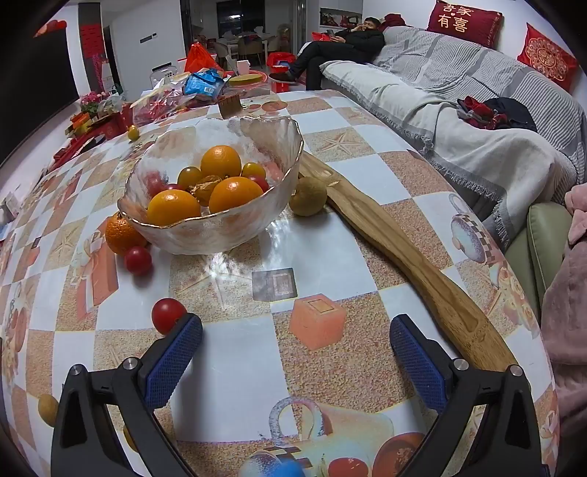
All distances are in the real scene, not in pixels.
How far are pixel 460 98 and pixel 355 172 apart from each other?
55.72 inches

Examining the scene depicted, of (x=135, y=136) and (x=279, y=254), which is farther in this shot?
(x=135, y=136)

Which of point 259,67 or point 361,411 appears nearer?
point 361,411

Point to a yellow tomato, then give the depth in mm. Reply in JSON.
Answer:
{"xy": [132, 132], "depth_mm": 263}

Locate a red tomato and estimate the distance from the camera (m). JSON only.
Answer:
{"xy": [138, 260], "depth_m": 0.121}

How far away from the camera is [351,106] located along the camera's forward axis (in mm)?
287

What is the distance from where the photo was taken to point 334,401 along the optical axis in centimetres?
9.0

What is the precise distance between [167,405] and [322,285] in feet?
0.366

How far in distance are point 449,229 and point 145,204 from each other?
0.226 metres

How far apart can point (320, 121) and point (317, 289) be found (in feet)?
0.749

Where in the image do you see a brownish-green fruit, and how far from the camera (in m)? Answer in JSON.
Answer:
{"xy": [307, 201], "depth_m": 0.148}

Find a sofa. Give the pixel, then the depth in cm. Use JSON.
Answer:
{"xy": [458, 92], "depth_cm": 85.2}

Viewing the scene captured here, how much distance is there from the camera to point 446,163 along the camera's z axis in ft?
2.062

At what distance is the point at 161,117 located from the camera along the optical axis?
0.530 m

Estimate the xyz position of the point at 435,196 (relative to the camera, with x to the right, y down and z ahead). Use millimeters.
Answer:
(120, -46, 164)

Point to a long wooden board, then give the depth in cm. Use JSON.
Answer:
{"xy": [385, 235], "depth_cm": 13.5}

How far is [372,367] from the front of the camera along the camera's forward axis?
0.326 ft

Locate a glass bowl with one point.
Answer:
[271,146]

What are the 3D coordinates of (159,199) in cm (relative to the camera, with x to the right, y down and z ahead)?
(-8.5, -3.2, 12.1)

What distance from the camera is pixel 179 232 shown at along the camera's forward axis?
96 millimetres

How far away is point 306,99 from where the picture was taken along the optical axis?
0.310 m

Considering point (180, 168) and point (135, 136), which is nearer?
point (180, 168)

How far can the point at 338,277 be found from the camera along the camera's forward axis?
13.1 cm
